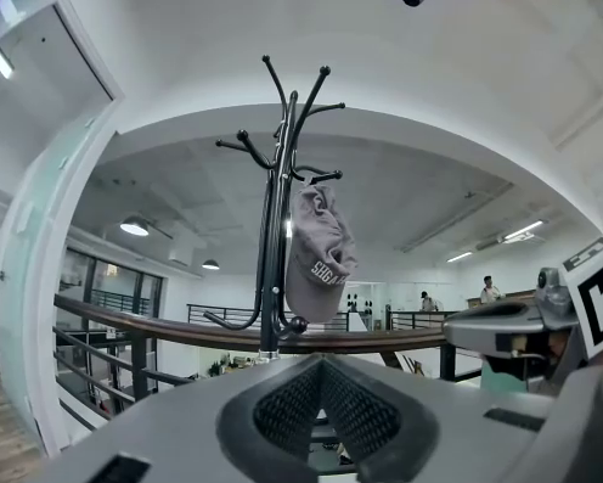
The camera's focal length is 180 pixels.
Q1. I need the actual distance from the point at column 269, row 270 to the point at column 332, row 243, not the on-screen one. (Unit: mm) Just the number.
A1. 124

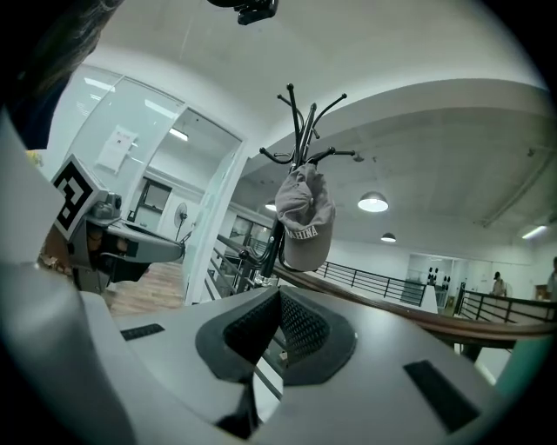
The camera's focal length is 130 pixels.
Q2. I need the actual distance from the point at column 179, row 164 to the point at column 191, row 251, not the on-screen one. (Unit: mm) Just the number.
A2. 3073

